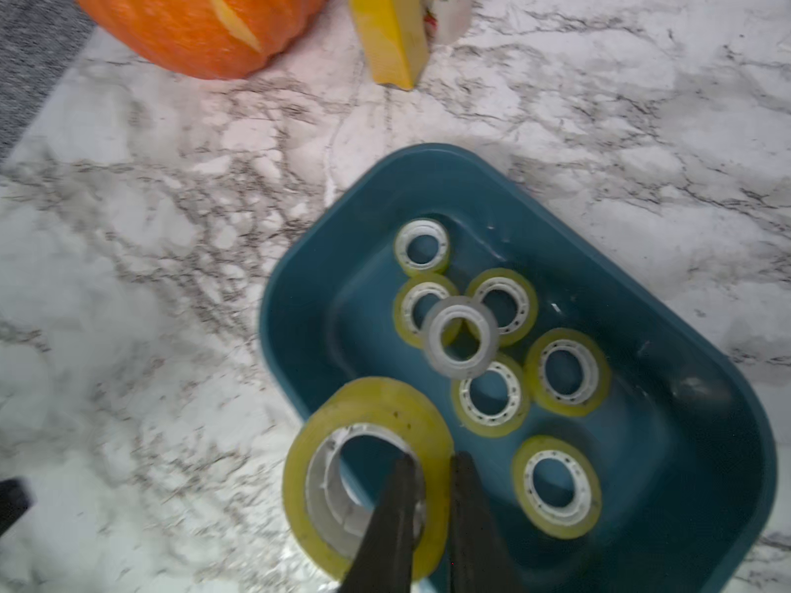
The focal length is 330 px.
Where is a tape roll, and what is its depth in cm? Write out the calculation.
Location: (566, 522)
Endpoints: (522, 508), (590, 464)
Apparent span = √((590 − 522)² + (508 − 464)²) = 81 px
True span ≈ 4.5 cm
Distance = focal length × true span ÷ apparent span = 330 × 4.5 ÷ 81 = 18.3 cm
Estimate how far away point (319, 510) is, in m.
0.09
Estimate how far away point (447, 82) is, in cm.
30.2
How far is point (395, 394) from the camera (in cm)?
9.4
